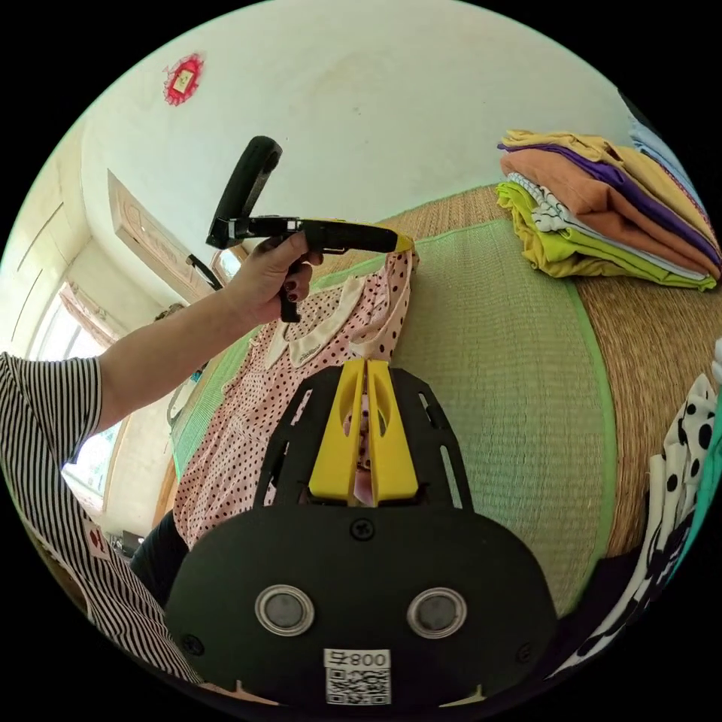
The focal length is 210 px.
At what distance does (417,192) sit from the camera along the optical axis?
1.172 ft

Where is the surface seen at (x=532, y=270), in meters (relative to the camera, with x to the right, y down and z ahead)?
(0.158, -0.088, 0.144)

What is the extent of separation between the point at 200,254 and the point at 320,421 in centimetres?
111.5

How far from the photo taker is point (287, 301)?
0.21m

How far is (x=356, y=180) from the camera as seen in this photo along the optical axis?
1.217 feet

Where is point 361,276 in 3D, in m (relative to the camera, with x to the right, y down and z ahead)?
(0.001, -0.149, 0.332)

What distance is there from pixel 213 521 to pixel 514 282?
1.455 ft

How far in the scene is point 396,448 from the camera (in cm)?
7.1

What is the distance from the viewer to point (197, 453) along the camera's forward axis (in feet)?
1.14

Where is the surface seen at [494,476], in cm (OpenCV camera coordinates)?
(7.6, 6.2, 9.5)

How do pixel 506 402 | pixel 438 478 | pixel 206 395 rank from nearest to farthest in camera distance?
pixel 438 478, pixel 506 402, pixel 206 395

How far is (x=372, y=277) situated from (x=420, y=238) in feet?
0.37

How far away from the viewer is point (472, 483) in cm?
10.2

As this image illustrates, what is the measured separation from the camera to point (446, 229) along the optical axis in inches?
10.94

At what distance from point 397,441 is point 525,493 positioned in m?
0.08

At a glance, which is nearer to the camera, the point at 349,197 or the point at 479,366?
the point at 479,366

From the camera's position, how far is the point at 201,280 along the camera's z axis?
899mm

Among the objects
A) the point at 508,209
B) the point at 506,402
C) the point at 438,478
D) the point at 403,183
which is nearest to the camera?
the point at 438,478

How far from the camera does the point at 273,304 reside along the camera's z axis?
210mm

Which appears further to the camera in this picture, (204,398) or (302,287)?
(204,398)

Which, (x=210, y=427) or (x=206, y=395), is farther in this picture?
(x=206, y=395)

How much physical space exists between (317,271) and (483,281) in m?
0.45

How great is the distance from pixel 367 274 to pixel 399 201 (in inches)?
9.98
